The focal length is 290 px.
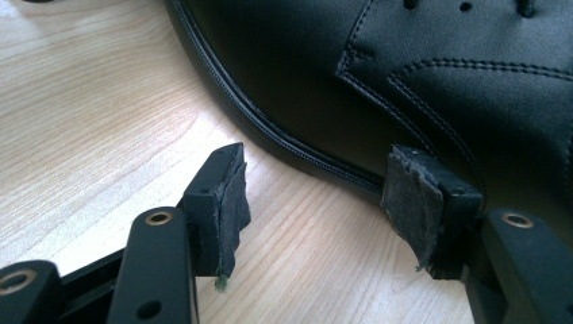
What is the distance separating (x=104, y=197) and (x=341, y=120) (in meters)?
0.10

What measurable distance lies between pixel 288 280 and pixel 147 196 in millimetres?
72

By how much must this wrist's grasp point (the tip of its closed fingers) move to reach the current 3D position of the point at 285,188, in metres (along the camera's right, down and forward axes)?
(-0.010, 0.011, 0.036)

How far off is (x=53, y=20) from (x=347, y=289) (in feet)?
0.64

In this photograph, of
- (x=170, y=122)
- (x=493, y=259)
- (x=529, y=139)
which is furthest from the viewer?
(x=170, y=122)

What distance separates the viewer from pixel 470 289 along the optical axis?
0.228 ft

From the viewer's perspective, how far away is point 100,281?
2.54 inches

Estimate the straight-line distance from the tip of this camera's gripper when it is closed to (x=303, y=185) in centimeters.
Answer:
4.1

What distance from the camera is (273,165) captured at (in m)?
0.15

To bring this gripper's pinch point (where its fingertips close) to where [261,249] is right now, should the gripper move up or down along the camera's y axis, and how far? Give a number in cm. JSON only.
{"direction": "down", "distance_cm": 3.7}

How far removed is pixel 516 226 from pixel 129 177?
136 mm

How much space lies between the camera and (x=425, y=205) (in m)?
0.08

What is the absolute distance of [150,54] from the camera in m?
0.15

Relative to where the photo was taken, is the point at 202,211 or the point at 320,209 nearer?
the point at 202,211

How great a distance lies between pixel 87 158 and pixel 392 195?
126 mm

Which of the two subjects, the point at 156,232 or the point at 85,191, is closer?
the point at 156,232

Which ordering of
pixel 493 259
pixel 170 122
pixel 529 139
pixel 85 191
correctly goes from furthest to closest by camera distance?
pixel 170 122 > pixel 85 191 > pixel 529 139 > pixel 493 259

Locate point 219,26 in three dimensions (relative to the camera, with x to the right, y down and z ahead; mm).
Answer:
(-30, -60, 129)

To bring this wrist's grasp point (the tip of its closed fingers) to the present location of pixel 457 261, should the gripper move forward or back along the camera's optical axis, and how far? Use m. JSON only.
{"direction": "back", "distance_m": 0.036}

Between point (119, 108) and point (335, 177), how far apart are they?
108 millimetres

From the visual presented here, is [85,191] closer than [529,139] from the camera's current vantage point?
No

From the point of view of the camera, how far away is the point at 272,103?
0.437ft

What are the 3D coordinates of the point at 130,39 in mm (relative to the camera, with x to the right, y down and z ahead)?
(-83, -65, 154)

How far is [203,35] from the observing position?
140mm

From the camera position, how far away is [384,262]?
0.484 ft

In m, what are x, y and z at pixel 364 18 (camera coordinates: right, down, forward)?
(0.028, -0.051, 0.104)

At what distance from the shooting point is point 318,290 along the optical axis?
13.3 cm
